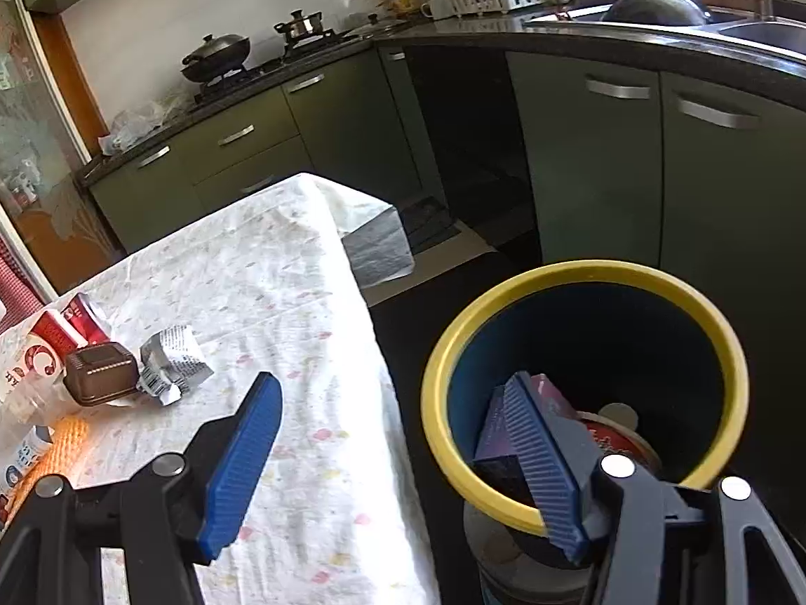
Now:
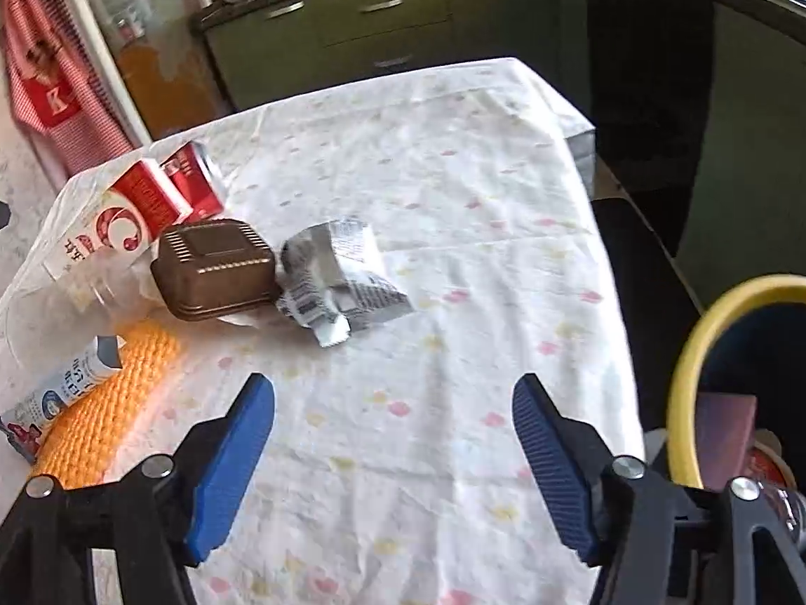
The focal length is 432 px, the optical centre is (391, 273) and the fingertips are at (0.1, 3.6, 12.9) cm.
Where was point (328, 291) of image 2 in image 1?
[161, 370]
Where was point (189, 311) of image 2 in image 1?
[87, 401]
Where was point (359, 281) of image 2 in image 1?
[177, 360]
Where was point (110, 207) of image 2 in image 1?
[32, 345]
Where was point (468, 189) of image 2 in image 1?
[258, 288]
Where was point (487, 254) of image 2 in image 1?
[263, 327]
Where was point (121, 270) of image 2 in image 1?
[45, 388]
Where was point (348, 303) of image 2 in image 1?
[175, 376]
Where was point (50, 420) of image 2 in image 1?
[13, 488]
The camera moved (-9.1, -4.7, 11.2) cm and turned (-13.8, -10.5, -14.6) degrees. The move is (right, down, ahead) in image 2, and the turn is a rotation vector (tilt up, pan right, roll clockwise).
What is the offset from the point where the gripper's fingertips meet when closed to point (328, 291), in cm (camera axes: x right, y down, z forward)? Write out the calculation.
Same point in image 1: (161, 370)
Lens distortion: too large to triangulate
Depth by eye ≈ 20.5 cm
Right of the camera = (x - centre x) * depth / focal length = (328 - 391) * 20.5 / 432 = -3.0 cm
Down from the camera = (y - centre y) * depth / focal length = (291 - 273) * 20.5 / 432 = 0.9 cm
Offset = (right, down, depth) - fingertips = (-3.0, 0.9, 20.5) - (0.1, 3.6, 12.9) = (-3.1, -2.7, 7.6) cm
Is that point where the fingertips would close? no
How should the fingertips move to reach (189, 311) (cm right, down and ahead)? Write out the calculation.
Same point in image 1: (87, 401)
Lens distortion: too large to triangulate
Depth by eye ≈ 20.6 cm
Right of the camera ≈ -10.5 cm
Down from the camera ≈ 2.0 cm
Offset = (right, down, depth) - fingertips = (-10.5, 2.0, 20.6) - (0.1, 3.6, 12.9) = (-10.6, -1.6, 7.7) cm
Is that point where the fingertips would close? no
